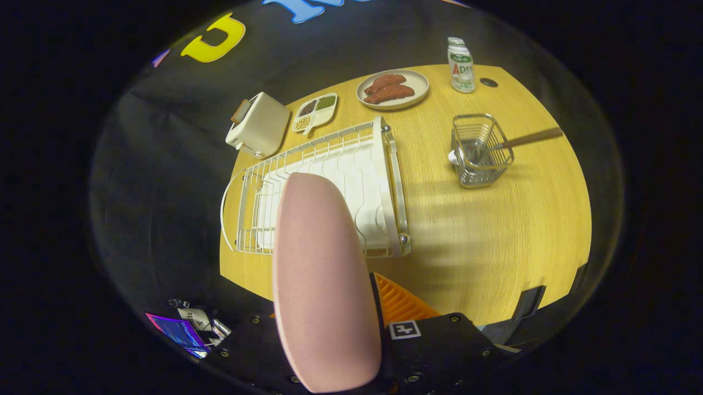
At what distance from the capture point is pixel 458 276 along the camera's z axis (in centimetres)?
22.3

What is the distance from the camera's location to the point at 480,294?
0.19 m

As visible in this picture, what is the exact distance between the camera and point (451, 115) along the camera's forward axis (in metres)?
0.31

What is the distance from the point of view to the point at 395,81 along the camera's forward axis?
394 millimetres

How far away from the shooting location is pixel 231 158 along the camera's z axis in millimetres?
902

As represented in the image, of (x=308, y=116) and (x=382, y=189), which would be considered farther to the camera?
(x=308, y=116)

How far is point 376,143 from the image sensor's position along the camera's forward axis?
222 millimetres

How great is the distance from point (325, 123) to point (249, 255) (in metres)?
0.49

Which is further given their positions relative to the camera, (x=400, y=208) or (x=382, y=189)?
(x=400, y=208)

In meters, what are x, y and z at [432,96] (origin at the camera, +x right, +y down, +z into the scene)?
(0.196, -0.288, 0.348)

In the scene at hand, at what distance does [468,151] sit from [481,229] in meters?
0.15

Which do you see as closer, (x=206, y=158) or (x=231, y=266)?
(x=231, y=266)

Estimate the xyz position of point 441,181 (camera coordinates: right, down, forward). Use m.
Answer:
(0.156, -0.032, 0.288)

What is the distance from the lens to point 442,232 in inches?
10.31

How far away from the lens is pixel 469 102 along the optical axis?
29.9 centimetres

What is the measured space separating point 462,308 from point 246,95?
38.38 inches

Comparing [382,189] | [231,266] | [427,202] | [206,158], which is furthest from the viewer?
[206,158]

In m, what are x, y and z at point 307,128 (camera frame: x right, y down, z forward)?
(-0.125, -0.225, 0.470)

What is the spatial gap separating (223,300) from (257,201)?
674 millimetres

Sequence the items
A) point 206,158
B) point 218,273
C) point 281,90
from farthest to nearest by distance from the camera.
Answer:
point 206,158 > point 218,273 > point 281,90

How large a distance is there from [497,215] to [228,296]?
42.77 inches

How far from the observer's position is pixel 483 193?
0.811ft

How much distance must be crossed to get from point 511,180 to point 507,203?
49 millimetres
